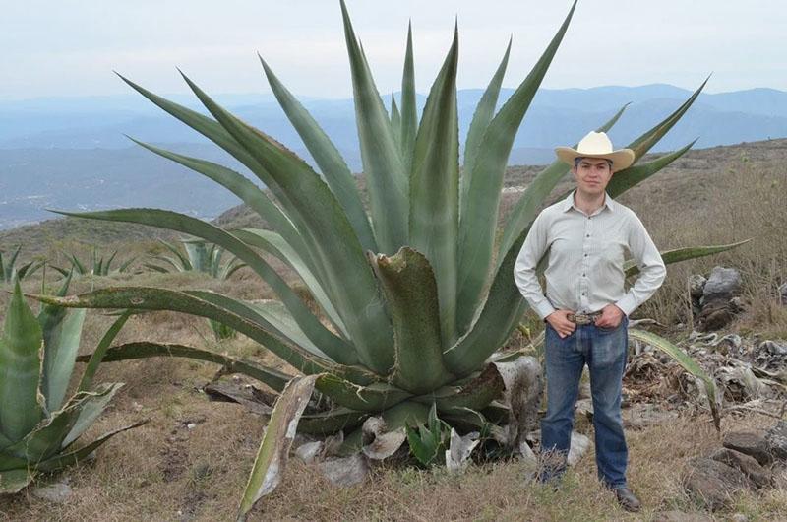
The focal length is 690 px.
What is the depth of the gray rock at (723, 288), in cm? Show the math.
Edge pixels: (703, 286), (741, 286)
Actual span ≈ 27.3 cm
Apparent span = 741 - 703 = 38 px
Distance from the camera = focal length × actual span / apparent span = 690 × 27.3 / 38 = 495.7 cm
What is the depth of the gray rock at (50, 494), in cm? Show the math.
Edge pixels: (35, 496), (71, 487)
Actual span ≈ 14.6 cm
Apparent span = √((71 - 35)² + (496 - 487)²) = 37 px
Distance from the camera = focal length × actual span / apparent span = 690 × 14.6 / 37 = 272.3 cm
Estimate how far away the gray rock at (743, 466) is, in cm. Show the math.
Edge pixels: (718, 450), (772, 484)
Actual span ≈ 23.3 cm
Apparent span = √((772 - 718)² + (484 - 450)²) = 64 px
Distance from the camera = focal length × actual span / apparent span = 690 × 23.3 / 64 = 251.2 cm
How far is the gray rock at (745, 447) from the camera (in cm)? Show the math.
Edge pixels: (724, 435), (773, 458)
Actual span ≈ 20.8 cm
Apparent span = √((773 - 724)² + (458 - 435)²) = 54 px
Distance from the camera = focal length × actual span / apparent span = 690 × 20.8 / 54 = 265.8 cm
